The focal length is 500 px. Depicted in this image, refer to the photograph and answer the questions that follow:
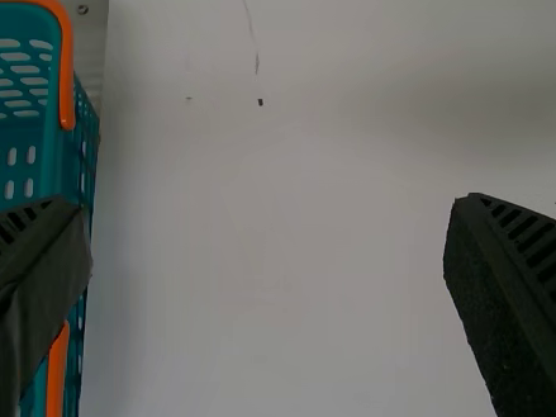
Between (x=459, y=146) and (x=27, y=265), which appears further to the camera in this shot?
(x=459, y=146)

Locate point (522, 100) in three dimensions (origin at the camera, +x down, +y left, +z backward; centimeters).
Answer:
(-9.0, -20.5, -39.8)

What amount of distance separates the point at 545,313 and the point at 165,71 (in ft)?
1.25

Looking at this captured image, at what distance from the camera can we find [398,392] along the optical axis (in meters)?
0.35

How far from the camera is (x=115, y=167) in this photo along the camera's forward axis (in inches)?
15.24

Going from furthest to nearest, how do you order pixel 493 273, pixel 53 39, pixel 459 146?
pixel 459 146 > pixel 53 39 > pixel 493 273

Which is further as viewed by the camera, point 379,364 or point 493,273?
point 379,364

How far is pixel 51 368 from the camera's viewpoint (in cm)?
27.8

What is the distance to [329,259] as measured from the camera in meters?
0.37

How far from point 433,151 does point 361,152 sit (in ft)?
0.19

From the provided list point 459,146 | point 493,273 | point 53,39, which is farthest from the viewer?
point 459,146

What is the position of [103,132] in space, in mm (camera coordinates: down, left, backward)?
(-61, 138, -394)

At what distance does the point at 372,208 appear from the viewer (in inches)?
14.85

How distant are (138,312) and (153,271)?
2.9cm

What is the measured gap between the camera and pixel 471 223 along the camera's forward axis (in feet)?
0.33

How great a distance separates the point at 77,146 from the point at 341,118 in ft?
0.65

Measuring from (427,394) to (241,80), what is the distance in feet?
0.90

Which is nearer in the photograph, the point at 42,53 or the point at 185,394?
the point at 185,394

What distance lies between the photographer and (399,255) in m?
0.37

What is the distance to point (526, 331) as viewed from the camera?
0.07 m

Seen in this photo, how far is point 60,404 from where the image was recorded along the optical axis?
0.28 m

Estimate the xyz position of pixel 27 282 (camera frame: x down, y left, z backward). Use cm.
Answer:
(1.2, 4.3, -8.8)

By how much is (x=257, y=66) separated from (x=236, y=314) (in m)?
0.20
